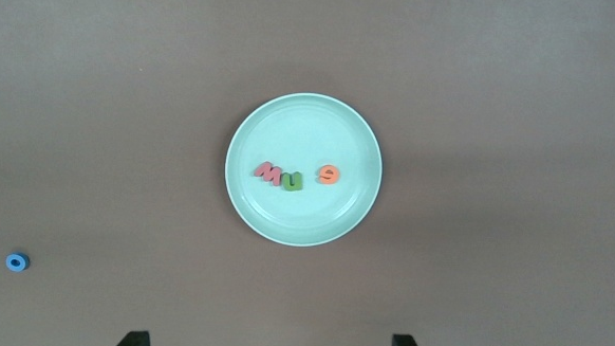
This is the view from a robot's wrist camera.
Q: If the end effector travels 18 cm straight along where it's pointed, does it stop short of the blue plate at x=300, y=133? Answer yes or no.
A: Yes.
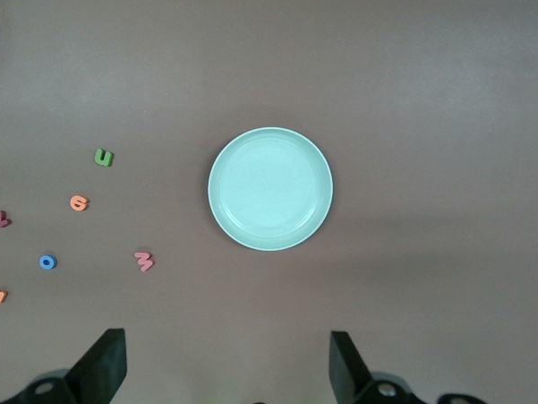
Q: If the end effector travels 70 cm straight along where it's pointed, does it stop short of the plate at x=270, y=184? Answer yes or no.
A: No.
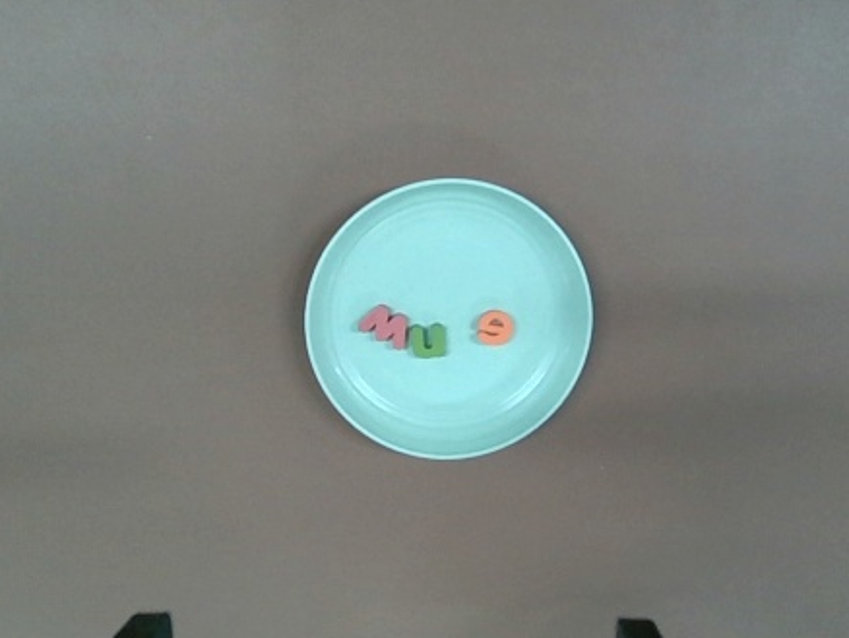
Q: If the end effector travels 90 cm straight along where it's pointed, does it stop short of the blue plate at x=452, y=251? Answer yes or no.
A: No.
